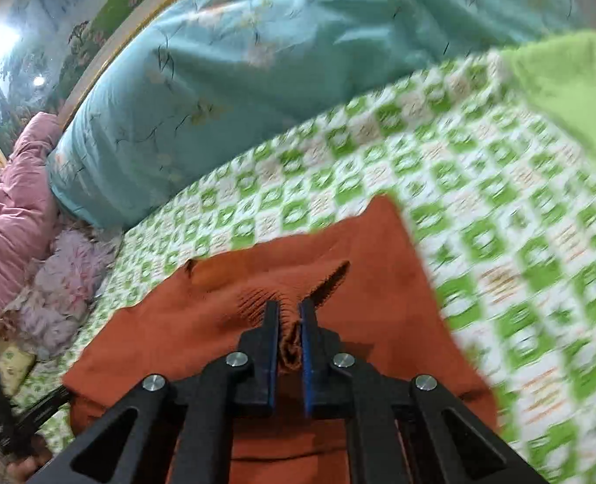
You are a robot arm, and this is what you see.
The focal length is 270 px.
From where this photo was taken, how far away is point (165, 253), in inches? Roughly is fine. 18 inches.
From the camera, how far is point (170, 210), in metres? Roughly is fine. 0.50 metres.
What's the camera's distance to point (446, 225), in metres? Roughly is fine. 0.22 metres.
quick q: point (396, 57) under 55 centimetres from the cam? Yes.
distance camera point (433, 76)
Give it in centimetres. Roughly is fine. 29 centimetres.
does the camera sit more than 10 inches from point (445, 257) No.
